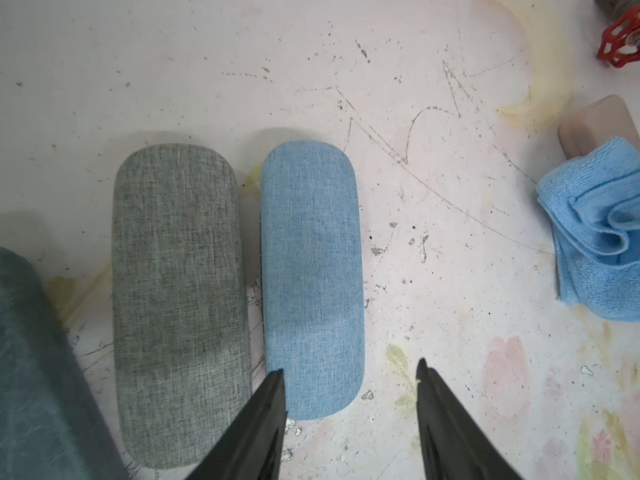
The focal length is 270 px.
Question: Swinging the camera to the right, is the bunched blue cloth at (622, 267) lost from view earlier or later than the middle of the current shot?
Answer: later

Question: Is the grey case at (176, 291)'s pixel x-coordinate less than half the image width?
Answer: yes

